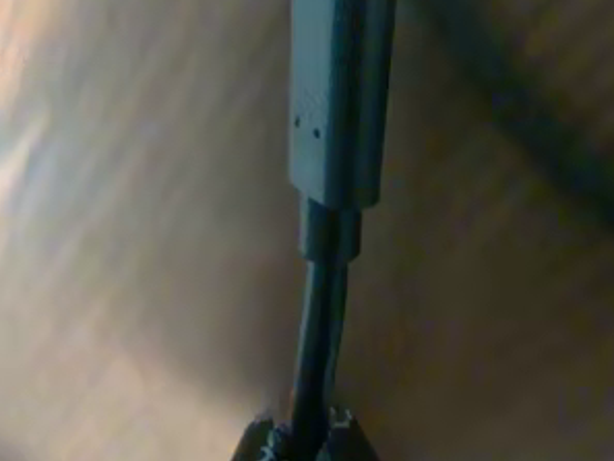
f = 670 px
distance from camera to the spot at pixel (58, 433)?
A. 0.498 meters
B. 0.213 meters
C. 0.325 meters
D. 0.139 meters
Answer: D. 0.139 meters
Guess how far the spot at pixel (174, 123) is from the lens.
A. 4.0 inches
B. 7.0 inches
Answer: A. 4.0 inches
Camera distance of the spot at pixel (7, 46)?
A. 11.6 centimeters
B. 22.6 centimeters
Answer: A. 11.6 centimeters
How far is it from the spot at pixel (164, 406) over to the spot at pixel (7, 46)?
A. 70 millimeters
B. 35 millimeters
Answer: A. 70 millimeters
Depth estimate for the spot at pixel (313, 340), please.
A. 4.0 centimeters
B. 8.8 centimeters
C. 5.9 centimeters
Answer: B. 8.8 centimeters
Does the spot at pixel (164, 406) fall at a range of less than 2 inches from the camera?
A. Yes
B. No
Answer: B. No
